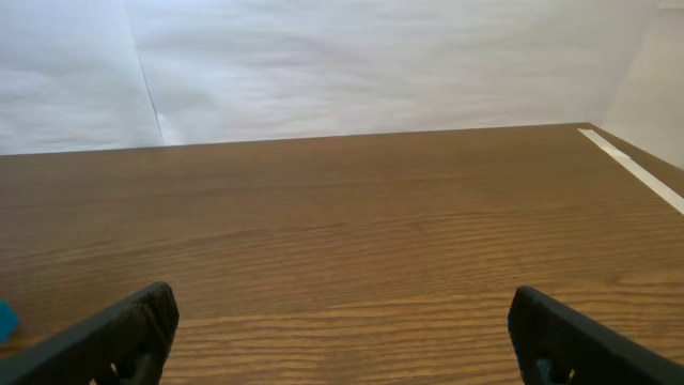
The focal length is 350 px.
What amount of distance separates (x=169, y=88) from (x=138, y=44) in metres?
0.072

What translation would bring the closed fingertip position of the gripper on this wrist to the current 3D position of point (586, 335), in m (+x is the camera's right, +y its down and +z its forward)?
(0.049, -0.003, -0.030)

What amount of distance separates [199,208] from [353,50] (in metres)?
0.338

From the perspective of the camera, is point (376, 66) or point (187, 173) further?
point (376, 66)

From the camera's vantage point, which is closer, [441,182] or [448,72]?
[441,182]

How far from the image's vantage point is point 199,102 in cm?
57.6

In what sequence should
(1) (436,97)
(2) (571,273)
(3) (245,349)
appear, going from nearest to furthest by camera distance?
(3) (245,349) < (2) (571,273) < (1) (436,97)

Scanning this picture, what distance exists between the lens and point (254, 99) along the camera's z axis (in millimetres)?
584

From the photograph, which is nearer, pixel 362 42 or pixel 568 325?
pixel 568 325

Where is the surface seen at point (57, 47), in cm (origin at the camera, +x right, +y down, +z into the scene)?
(-41.6, -21.8, 51.0)

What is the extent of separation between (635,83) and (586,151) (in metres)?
0.182

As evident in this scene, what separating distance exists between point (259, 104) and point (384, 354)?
0.455 meters

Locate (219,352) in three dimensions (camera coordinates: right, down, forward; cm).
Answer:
(-9.5, 12.3, 27.5)

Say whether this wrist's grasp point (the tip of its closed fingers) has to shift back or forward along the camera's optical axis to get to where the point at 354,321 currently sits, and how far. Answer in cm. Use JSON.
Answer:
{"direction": "forward", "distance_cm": 19.9}

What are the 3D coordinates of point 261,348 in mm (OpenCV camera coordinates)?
(-63, 121, 278)

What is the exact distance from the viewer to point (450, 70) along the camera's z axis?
1.944 ft

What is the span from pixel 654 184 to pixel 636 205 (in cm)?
7.7

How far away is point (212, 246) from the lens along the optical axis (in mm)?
385

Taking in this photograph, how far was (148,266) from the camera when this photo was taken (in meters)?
0.359

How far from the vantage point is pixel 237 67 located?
554 mm

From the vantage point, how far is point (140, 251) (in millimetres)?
378

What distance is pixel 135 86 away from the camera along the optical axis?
0.551 meters

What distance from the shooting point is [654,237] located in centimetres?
38.2

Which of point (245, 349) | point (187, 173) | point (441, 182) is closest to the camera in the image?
point (245, 349)

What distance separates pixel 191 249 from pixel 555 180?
484 mm

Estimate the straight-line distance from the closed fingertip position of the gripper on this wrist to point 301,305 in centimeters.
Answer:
22.7

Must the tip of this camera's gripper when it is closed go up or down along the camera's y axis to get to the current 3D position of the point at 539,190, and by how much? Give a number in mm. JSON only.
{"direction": "up", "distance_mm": 38}
